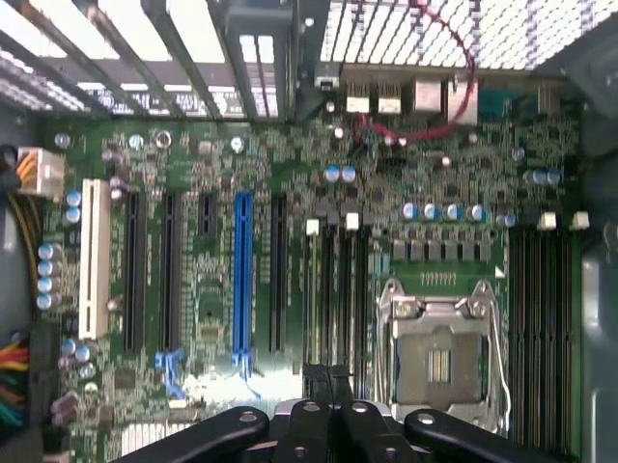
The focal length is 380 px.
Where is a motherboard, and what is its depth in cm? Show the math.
Position in the image: (228, 258)
Endpoints: (39, 282), (570, 269)
Span in the image = sqrt((570 - 39)**2 + (282 - 269)**2) = 531 px
Physical span ~ 30.8 cm
Depth = focal length * physical span / span in the image = 380 * 30.8 / 531 = 22.0 cm
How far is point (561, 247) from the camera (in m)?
0.229
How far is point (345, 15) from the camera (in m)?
0.151
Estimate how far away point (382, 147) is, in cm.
22.4
